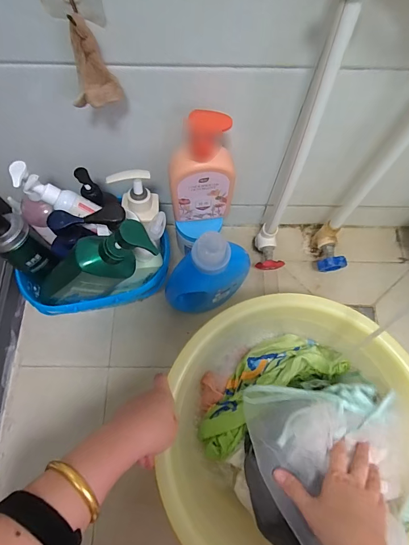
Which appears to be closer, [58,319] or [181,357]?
[181,357]

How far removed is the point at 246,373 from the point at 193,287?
17.9 cm

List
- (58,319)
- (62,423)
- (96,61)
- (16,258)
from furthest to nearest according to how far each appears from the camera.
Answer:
1. (58,319)
2. (62,423)
3. (16,258)
4. (96,61)

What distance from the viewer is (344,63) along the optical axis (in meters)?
0.376

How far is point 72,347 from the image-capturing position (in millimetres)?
655

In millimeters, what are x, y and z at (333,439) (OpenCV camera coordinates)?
(172, 223, 448)

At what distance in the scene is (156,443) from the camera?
0.365 m

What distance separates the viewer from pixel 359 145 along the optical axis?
516 millimetres

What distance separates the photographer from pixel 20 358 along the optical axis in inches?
25.00

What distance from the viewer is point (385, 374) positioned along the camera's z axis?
1.649ft

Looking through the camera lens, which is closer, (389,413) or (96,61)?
(96,61)

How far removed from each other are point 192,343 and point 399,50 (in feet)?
1.400

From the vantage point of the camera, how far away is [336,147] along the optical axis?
54.4cm

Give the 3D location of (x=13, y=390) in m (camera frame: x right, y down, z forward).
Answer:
(-0.350, 0.217, 0.615)

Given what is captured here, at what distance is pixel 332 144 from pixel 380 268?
31.5 centimetres

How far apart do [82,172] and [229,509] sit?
0.570m

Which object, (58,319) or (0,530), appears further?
(58,319)

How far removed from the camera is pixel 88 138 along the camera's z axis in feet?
1.853

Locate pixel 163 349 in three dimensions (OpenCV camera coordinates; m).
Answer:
(-0.080, 0.149, 0.649)

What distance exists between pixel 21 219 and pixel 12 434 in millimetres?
380

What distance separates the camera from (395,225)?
0.739m

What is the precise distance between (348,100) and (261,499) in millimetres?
543

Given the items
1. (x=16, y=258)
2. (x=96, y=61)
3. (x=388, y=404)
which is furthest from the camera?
(x=16, y=258)
